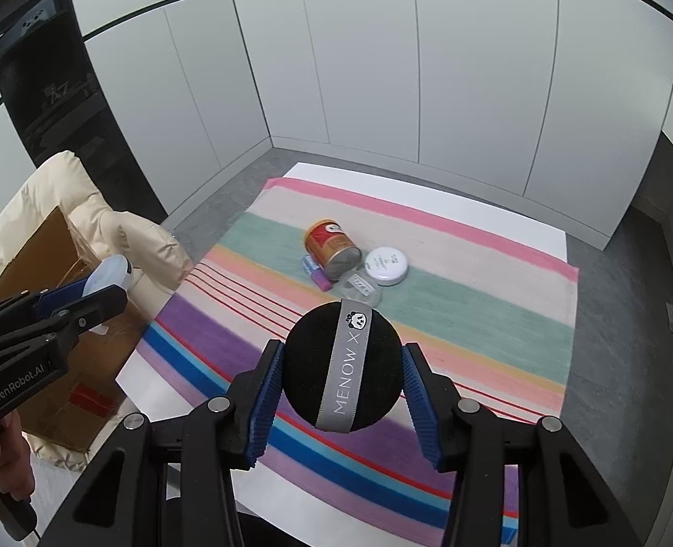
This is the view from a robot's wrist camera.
whether the spot at (187, 344) is farther from the viewer than the spot at (462, 208)
[a] Yes [b] No
[b] No

Is it the spot at (579, 344) or the spot at (428, 261) that's closer to the camera?
[a] the spot at (579, 344) [b] the spot at (428, 261)
[b] the spot at (428, 261)

Which is farther away in this picture, the spot at (521, 141) or the spot at (99, 343)?
[a] the spot at (99, 343) [b] the spot at (521, 141)
[b] the spot at (521, 141)

Give me the range from the camera to the spot at (115, 394).
[a] 20.5 cm [b] 60.0 cm [c] 35.0 cm [d] 102.6 cm
[c] 35.0 cm

